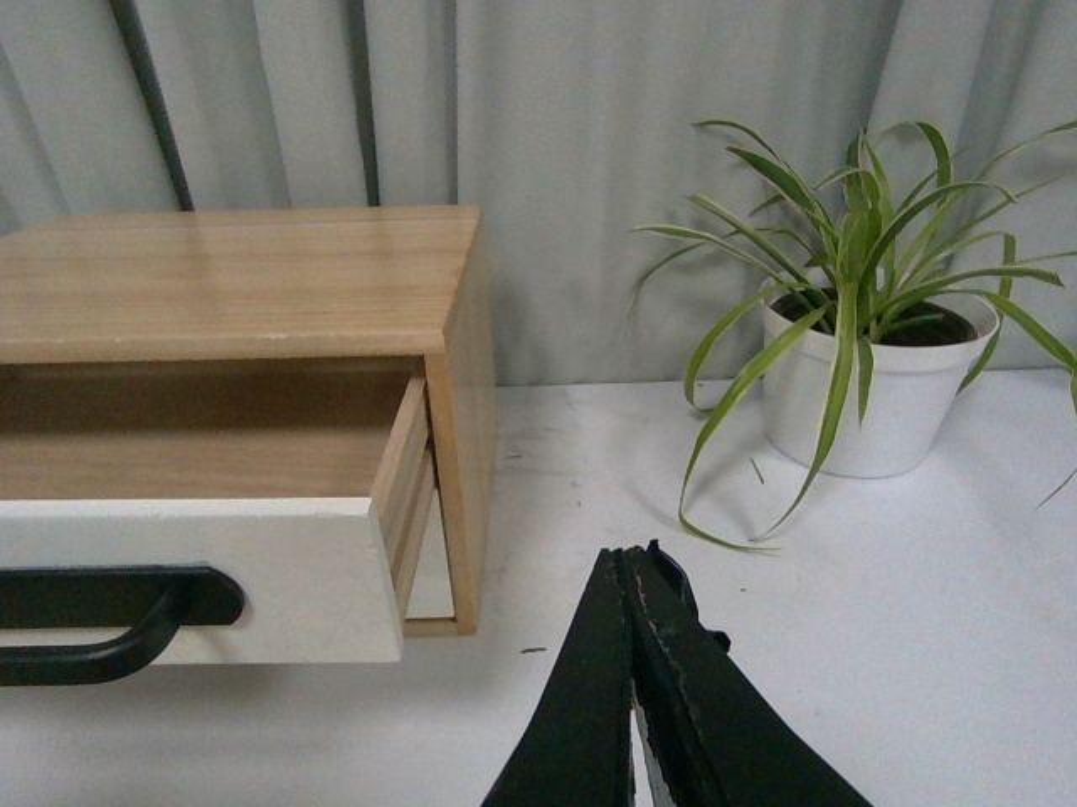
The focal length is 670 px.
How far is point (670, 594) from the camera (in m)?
0.086
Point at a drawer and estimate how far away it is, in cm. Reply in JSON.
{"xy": [219, 580], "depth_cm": 23.4}
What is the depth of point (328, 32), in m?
0.513
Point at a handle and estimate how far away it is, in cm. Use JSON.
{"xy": [101, 616], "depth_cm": 23.9}
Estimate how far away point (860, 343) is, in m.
0.481
